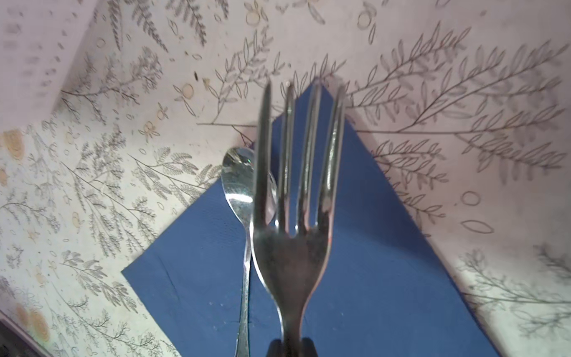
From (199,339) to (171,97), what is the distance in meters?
0.156

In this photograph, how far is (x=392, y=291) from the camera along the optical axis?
130 mm

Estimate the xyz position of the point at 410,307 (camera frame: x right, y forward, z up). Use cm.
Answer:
(5.9, 12.7, -5.7)

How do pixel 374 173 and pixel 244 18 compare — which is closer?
pixel 374 173

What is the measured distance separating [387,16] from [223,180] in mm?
105

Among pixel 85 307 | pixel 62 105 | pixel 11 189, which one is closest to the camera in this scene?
pixel 62 105

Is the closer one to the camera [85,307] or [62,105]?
[62,105]

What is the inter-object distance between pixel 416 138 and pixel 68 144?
0.262 m

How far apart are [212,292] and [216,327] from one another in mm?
25

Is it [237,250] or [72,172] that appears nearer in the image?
[237,250]

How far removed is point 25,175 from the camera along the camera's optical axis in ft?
0.919

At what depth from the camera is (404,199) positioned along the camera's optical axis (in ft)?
0.406

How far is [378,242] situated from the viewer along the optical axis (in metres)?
0.129

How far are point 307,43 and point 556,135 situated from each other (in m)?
0.104

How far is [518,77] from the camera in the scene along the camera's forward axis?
10.1cm

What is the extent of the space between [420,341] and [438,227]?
0.173 ft

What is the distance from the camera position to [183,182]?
18.5 centimetres

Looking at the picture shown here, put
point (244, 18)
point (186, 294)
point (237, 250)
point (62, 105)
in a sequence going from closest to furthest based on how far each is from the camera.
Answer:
point (244, 18) → point (237, 250) → point (186, 294) → point (62, 105)

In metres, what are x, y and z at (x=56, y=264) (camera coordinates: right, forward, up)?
(-0.228, 0.282, -0.082)

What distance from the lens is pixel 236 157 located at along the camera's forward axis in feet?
0.488

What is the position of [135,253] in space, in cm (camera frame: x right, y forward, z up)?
(-11.8, 22.1, -5.5)

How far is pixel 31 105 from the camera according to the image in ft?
0.684

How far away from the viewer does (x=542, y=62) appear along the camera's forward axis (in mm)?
98
